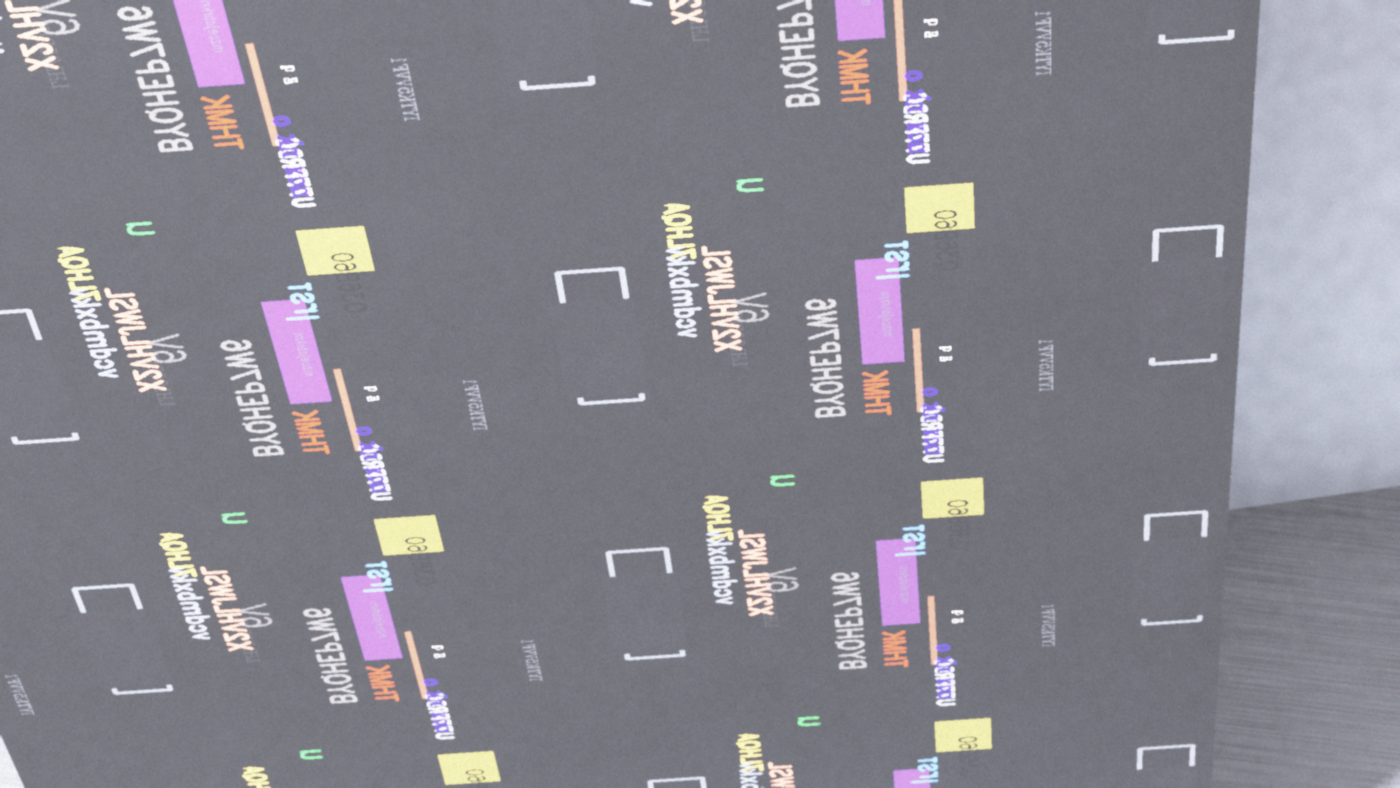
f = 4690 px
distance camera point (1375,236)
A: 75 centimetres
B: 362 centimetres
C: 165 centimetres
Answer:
A
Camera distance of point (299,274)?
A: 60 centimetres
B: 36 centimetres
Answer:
A
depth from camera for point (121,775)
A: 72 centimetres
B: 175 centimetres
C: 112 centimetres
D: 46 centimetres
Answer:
A
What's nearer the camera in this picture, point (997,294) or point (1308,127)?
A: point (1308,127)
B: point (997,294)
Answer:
B
